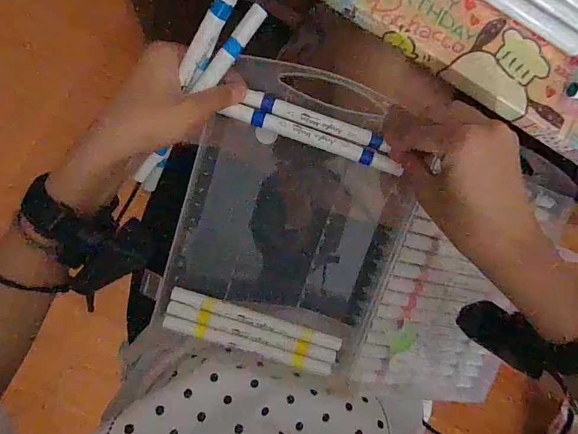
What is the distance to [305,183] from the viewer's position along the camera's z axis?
1.080ft

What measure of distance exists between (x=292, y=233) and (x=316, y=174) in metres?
0.06

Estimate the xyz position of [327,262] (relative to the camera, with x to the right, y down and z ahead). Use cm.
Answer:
(3.6, 4.4, 34.0)

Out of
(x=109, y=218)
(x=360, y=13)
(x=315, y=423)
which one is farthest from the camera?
(x=315, y=423)

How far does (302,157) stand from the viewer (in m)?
0.32

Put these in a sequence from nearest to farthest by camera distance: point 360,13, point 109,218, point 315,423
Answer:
point 360,13 → point 109,218 → point 315,423

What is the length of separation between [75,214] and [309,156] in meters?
0.19

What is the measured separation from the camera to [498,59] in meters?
0.27

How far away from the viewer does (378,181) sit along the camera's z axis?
31.1 cm

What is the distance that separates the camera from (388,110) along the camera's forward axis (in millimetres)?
292

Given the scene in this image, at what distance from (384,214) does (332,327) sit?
0.12 meters

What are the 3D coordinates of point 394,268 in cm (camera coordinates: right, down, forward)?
(9.6, 4.7, 32.4)

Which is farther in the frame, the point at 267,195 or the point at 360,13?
the point at 267,195

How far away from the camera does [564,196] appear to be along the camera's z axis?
36.1 centimetres

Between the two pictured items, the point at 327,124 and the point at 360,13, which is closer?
the point at 360,13

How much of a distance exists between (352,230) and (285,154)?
0.09 metres

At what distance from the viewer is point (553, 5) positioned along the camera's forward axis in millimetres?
266

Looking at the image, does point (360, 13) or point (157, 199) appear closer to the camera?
point (360, 13)

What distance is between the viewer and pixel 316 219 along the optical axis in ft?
1.10

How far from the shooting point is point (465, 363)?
0.39 metres

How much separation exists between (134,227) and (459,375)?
0.37 metres

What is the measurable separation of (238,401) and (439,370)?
0.21 m

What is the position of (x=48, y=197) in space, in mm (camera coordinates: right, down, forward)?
(-168, -14, 251)
